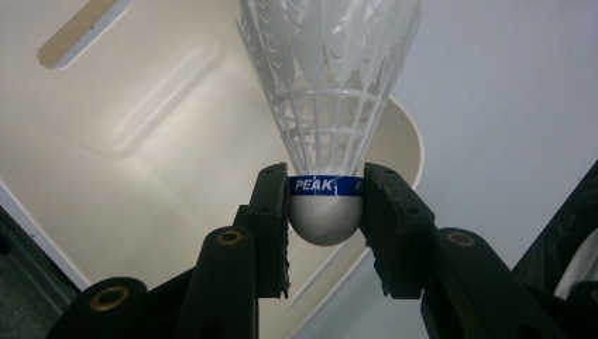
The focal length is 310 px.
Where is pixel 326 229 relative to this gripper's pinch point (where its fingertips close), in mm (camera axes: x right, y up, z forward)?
(-2, -10, -23)

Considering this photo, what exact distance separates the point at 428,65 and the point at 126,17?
0.944 feet

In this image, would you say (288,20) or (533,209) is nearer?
(288,20)

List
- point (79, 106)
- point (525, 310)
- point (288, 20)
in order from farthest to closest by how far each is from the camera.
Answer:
1. point (79, 106)
2. point (288, 20)
3. point (525, 310)

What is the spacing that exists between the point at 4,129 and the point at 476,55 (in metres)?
0.42

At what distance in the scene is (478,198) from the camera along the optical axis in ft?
0.98

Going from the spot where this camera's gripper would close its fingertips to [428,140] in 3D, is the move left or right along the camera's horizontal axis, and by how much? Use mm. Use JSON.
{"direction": "right", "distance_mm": 121}

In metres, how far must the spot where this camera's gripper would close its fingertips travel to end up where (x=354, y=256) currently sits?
0.06

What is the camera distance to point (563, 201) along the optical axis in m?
0.29

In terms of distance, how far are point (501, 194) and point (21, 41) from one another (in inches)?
16.35

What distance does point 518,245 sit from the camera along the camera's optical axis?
29.0 cm

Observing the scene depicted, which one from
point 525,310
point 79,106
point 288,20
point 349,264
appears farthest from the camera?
point 79,106

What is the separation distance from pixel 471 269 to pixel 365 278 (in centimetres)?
25.3

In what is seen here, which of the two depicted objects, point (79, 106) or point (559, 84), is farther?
point (559, 84)

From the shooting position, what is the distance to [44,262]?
1.035ft

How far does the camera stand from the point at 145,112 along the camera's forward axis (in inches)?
12.64

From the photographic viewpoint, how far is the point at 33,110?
0.24m

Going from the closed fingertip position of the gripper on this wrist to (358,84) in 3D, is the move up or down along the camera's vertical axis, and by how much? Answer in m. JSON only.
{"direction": "up", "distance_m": 0.029}

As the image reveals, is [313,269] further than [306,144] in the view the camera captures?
Yes

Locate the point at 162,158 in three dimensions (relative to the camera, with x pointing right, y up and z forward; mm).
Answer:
(-141, 11, 316)

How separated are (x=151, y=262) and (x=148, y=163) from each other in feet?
0.33

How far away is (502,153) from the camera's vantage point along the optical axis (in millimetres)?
303

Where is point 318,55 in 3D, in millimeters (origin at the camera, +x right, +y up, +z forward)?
(4, 27, 73)

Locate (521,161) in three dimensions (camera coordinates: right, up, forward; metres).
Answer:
(0.220, 0.008, 0.301)

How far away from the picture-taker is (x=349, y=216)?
0.09 metres

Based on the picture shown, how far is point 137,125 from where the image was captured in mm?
321

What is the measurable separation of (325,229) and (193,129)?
0.864ft
